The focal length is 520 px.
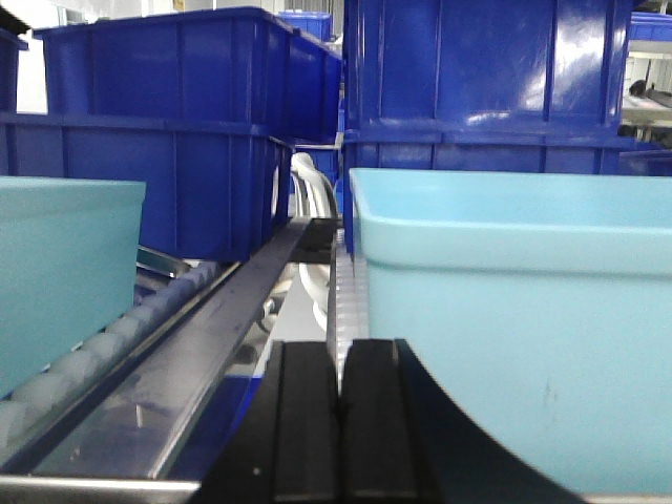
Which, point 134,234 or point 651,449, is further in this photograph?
point 134,234

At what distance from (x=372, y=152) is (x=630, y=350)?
1.348ft

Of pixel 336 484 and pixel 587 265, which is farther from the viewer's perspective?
pixel 587 265

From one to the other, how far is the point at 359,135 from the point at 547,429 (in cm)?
42.4

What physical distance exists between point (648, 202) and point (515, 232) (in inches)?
10.85

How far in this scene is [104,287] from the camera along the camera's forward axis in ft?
1.360

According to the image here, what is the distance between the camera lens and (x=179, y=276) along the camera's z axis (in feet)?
1.909

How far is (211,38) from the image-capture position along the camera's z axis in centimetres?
69.9

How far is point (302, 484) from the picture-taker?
0.073 m

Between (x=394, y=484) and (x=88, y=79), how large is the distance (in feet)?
2.700

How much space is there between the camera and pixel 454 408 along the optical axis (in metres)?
0.087

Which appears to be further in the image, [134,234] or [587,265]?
[134,234]

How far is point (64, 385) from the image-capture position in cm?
33.1

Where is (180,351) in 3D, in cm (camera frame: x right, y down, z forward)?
(-11.4, 8.5, 37.9)

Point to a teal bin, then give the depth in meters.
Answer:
(504, 314), 0.226 meters

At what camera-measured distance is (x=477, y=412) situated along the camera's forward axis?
0.246 meters

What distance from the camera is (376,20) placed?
0.615 metres

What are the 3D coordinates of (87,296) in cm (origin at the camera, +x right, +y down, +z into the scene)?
(-18.6, 4.7, 39.1)
